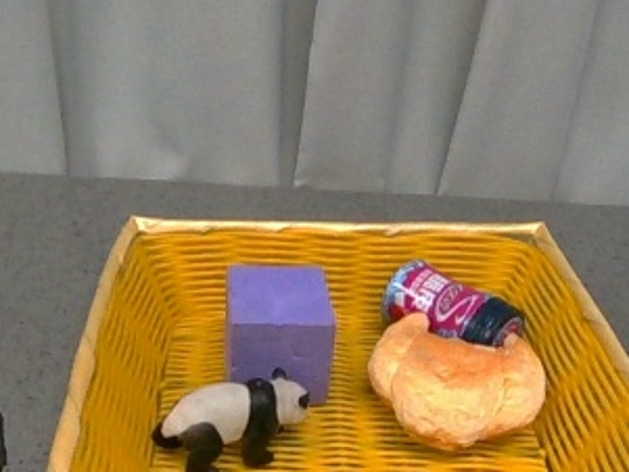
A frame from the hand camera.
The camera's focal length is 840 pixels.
Prompt: What's the depth of the point at (567, 168) in this frame?
Response: 736 millimetres

Prompt: Which is farther out, the point at (149, 422) or the point at (101, 17)?
Response: the point at (101, 17)

Prompt: The point at (149, 422) is how far from the point at (567, 322)?
Response: 250 millimetres

Prompt: For the log: distance between the point at (567, 168) and the point at (21, 44)?
Response: 466 millimetres

